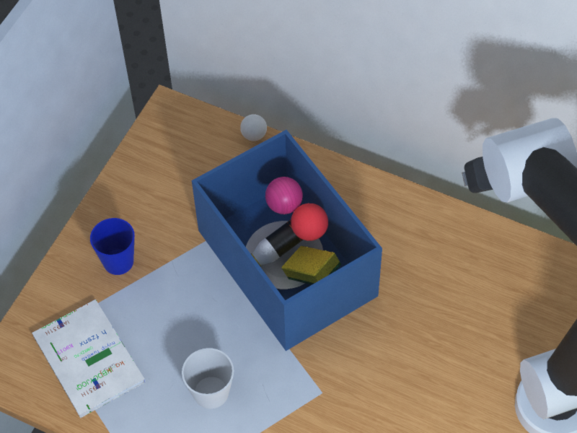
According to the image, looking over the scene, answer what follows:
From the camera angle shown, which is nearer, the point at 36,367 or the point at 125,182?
the point at 36,367

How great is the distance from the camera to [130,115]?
2.82 meters

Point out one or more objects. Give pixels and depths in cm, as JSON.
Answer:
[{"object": "cup", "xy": [114, 245], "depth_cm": 245.4}, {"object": "book", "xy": [88, 358], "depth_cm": 233.5}]

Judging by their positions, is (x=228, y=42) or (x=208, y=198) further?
(x=228, y=42)

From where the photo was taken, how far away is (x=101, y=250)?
2.43m

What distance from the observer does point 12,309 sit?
240.6 centimetres

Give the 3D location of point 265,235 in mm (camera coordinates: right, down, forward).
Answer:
(-42, 35, 2462)

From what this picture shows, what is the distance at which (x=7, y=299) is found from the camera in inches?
101.87

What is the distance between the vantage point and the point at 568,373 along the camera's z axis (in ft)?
6.75

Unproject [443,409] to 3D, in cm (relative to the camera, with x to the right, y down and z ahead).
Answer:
(26.8, 33.2, 228.8)

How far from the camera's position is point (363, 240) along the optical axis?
2306mm

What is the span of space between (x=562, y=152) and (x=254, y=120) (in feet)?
2.50

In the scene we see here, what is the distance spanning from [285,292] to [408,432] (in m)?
0.34

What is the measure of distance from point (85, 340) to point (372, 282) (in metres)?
0.52

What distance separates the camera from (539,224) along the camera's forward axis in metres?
2.57

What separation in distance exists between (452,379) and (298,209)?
40.2cm

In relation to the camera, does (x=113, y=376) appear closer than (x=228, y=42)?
Yes

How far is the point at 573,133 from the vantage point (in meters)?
2.30
